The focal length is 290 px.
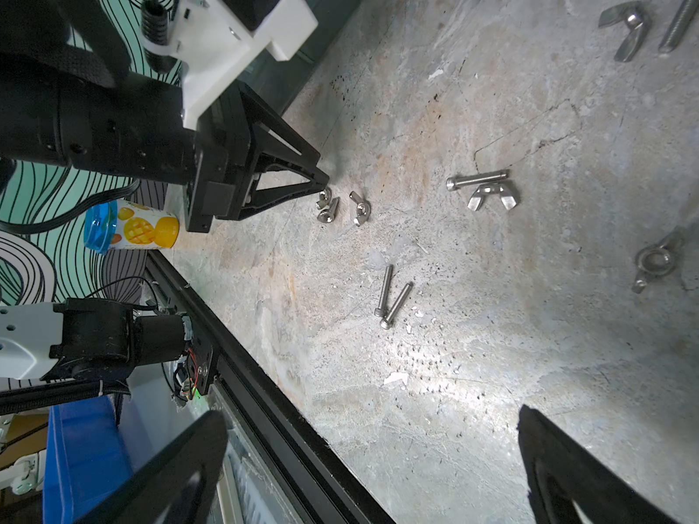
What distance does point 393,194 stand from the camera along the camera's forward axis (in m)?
0.224

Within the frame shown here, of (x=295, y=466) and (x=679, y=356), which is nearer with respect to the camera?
(x=679, y=356)

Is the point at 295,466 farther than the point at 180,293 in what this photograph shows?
No

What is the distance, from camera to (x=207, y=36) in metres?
0.155

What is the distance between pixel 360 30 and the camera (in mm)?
264

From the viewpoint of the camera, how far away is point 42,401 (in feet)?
1.930

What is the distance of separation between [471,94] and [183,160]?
7.36 inches

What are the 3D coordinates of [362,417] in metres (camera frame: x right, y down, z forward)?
(0.011, 0.111, 0.228)

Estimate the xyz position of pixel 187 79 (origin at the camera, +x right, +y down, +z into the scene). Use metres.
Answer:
(-0.093, -0.098, 0.172)

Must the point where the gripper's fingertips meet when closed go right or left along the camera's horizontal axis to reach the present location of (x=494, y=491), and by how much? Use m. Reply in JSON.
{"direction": "right", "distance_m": 0.075}

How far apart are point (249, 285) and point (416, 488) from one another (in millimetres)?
262

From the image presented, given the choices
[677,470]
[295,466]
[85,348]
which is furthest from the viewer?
[85,348]

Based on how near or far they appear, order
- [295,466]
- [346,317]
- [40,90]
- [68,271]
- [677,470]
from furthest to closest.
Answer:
[68,271] > [295,466] > [346,317] > [40,90] > [677,470]

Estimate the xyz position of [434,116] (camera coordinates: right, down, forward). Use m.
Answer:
(0.061, -0.096, 0.205)

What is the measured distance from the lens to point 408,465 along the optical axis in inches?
7.76

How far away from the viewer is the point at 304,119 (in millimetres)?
314

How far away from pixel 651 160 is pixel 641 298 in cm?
5.9

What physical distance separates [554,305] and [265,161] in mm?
195

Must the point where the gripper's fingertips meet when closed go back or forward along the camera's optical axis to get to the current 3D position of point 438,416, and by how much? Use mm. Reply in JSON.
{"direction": "forward", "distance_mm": 90}

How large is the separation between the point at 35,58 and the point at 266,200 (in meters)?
0.129

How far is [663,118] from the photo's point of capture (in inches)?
4.89

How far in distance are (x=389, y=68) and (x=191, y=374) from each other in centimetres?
43.0

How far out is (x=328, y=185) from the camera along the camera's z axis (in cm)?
27.8

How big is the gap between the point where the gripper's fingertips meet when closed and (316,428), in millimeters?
190

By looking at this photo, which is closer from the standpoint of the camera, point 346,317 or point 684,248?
point 684,248

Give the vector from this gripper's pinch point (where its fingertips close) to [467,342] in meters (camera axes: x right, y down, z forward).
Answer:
(0.067, -0.004, 0.082)

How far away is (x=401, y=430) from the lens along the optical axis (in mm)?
203
